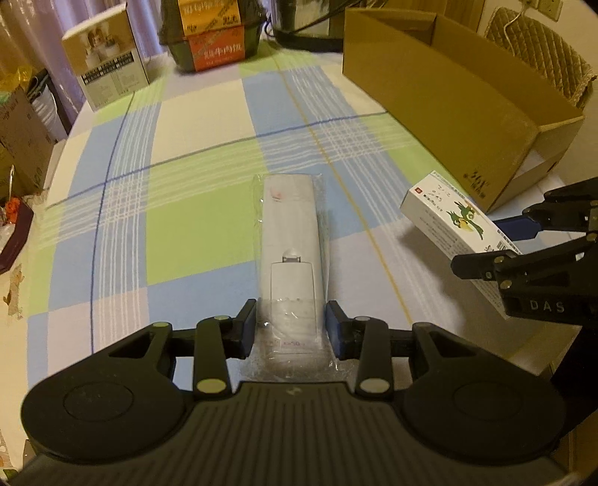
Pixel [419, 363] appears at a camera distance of eight centimetres.
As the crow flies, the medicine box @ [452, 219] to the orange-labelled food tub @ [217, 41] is forty-seven centimetres.
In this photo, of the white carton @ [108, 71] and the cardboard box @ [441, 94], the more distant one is the white carton.
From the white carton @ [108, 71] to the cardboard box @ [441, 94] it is fifty-four centimetres.
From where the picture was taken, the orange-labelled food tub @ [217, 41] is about thirty-nine centimetres away.
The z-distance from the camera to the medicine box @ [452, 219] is seventeen centimetres.
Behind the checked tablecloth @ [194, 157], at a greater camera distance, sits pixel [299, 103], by five centimetres.
